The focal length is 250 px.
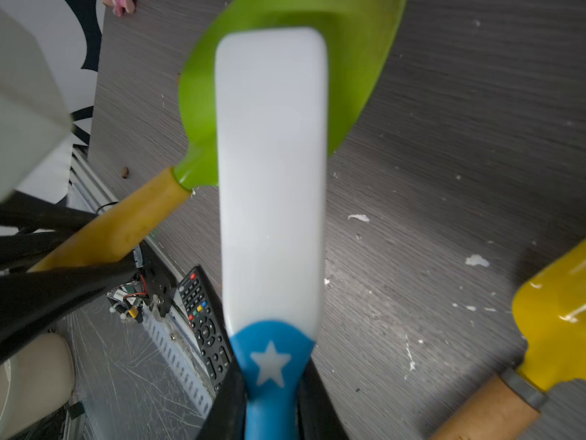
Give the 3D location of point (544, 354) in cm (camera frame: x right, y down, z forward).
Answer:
(13.3, 6.7, 14.1)

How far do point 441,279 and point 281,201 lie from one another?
0.151 m

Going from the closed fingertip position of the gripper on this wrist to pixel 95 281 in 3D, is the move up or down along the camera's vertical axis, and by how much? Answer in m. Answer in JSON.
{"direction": "up", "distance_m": 0.023}

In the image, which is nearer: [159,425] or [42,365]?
[159,425]

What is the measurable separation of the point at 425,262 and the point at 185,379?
1.065 ft

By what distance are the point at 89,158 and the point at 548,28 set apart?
2.057 feet

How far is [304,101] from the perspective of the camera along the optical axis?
0.062 m

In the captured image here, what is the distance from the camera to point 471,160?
0.517ft

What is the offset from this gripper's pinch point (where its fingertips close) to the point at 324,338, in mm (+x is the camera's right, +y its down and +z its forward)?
(33, 45, 123)

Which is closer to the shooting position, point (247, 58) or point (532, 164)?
point (247, 58)

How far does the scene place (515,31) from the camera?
0.473 feet

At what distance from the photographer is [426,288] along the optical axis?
0.174 m

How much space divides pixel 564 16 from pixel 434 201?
0.329 feet

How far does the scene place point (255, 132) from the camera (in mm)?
63

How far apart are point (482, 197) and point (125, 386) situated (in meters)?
0.568

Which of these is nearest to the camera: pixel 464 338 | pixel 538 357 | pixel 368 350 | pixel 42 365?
pixel 538 357

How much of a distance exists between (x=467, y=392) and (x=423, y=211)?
111mm

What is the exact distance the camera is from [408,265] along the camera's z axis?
0.588ft

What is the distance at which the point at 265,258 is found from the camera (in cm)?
6.6

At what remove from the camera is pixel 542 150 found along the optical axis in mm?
142

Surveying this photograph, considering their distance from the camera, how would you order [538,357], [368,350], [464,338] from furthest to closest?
[368,350]
[464,338]
[538,357]

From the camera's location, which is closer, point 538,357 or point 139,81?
point 538,357

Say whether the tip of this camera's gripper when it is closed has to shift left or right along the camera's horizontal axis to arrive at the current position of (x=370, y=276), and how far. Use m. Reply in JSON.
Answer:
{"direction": "right", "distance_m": 0.065}

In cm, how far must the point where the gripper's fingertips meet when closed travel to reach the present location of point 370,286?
11.9

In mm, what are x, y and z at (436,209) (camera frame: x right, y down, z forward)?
(93, -6, 168)

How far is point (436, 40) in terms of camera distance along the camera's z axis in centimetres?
16.3

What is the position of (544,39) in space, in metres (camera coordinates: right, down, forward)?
(0.130, -0.088, 0.139)
